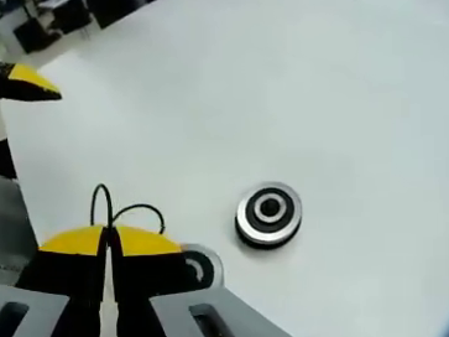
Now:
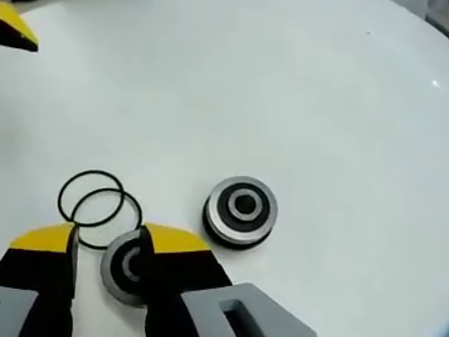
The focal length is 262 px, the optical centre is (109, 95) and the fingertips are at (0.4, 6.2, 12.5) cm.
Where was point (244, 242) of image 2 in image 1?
[273, 241]
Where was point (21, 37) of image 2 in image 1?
[44, 91]
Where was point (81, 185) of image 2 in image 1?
[126, 219]
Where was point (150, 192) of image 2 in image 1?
[184, 214]
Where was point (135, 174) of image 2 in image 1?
[169, 198]
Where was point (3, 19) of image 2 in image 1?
[23, 79]
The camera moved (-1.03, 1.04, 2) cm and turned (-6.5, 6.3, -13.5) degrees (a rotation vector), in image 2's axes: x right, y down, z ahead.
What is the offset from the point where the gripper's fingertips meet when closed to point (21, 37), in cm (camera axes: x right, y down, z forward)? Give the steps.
Same point in image 1: (44, 91)
Lens distortion: too large to triangulate
Depth ~ 17.8 cm
Right of the camera ~ -6.4 cm
Down from the camera ~ -4.1 cm
From the fingertips = (right, down, depth) - fingertips = (-6.4, -4.1, 17.8) - (0.4, 6.2, 12.5) = (-6.8, -10.3, 5.3) cm
If I closed now, would that point be between the fingertips? no
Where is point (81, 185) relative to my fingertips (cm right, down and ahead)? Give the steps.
Same point in image 1: (126, 219)
Lens distortion: too large to triangulate
Depth ~ 17.1 cm
Right of the camera ~ -2.0 cm
Down from the camera ~ 6.1 cm
From the fingertips = (right, down, depth) - fingertips = (-2.0, 6.1, 17.1) - (0.4, 6.2, 12.5) = (-2.4, -0.1, 4.6) cm
If I closed now, would that point be between the fingertips? no
